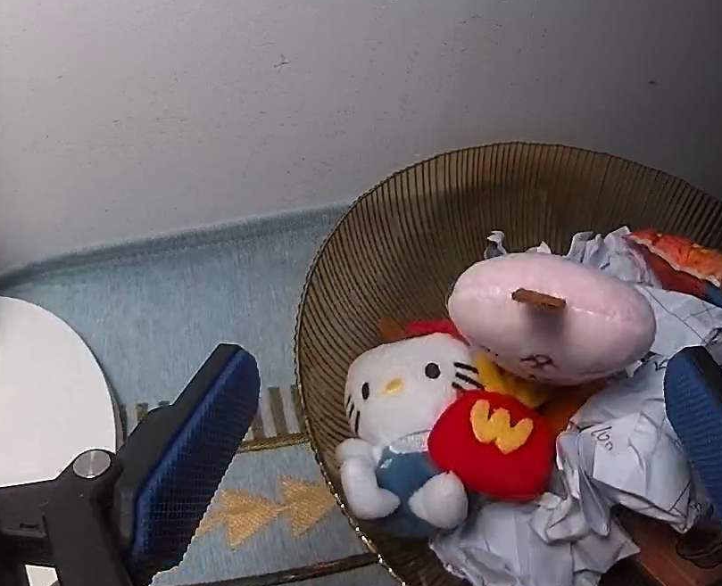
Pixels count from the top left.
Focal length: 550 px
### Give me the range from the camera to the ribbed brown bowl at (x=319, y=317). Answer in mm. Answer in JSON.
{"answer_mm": 207}

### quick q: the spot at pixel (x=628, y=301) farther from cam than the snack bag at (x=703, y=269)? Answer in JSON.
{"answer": false}

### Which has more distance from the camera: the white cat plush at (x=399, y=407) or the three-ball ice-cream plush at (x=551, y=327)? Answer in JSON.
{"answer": "white cat plush"}

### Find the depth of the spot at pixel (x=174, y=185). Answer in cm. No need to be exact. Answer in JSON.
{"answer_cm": 25}

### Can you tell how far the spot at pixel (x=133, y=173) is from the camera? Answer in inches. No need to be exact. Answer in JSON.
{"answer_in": 10}

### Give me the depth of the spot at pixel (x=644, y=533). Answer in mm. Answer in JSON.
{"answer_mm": 180}

